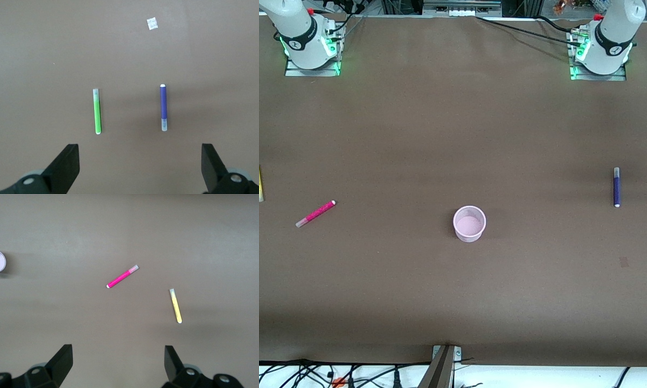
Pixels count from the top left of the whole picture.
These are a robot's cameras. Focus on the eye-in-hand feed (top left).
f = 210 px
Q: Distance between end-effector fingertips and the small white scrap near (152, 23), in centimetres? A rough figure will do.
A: 44
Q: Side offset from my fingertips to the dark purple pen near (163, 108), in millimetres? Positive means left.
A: -36
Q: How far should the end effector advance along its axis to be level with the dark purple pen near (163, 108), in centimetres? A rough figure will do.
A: 41
